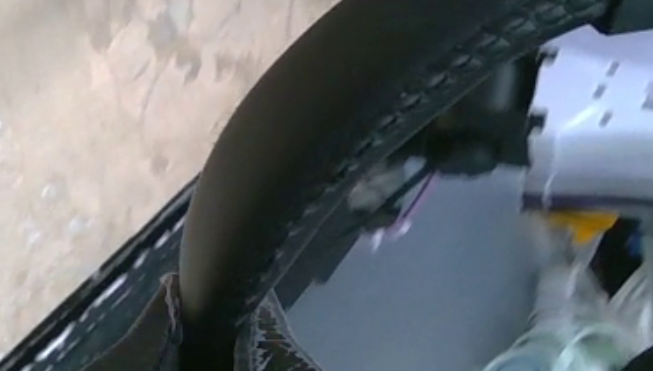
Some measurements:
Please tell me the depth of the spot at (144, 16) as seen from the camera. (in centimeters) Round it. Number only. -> 42
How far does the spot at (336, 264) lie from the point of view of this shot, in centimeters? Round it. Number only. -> 58
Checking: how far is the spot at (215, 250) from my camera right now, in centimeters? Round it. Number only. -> 11
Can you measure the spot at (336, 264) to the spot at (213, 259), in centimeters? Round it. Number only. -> 48
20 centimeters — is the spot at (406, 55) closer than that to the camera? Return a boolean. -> true
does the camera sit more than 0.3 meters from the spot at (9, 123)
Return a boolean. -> true
